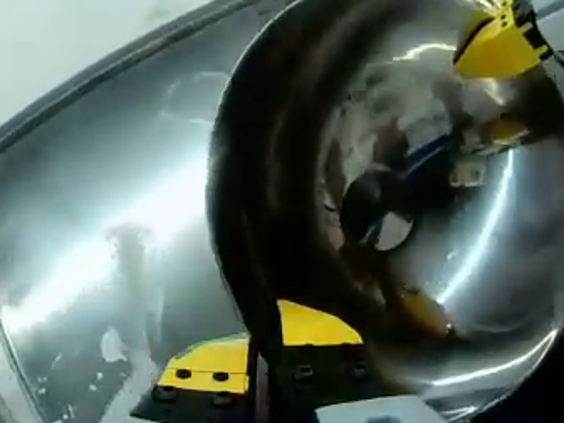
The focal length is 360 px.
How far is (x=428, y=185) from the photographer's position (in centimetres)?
18.0

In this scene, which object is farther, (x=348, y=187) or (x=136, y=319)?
(x=136, y=319)

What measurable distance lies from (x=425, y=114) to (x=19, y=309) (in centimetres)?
30.5

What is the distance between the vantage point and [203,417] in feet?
0.220

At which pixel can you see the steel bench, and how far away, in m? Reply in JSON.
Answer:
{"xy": [96, 235], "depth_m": 0.237}

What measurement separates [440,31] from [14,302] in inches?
13.43

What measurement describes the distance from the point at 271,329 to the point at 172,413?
4.6 centimetres

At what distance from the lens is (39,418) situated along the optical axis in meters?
0.178

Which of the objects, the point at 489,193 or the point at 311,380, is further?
the point at 489,193

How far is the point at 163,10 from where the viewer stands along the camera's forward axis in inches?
16.05

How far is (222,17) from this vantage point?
1.096 feet

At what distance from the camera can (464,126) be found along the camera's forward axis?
176mm

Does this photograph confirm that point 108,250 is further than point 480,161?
Yes

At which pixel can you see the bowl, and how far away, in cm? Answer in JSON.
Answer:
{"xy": [402, 185], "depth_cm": 17.6}

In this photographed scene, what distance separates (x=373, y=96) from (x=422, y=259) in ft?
0.285

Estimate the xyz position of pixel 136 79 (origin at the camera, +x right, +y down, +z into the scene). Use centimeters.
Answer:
(-13.5, -12.2, 29.6)

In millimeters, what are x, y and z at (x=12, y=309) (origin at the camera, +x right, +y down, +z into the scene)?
(-203, 84, 209)

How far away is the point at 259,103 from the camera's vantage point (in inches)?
5.20

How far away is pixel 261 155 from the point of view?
13.4 centimetres
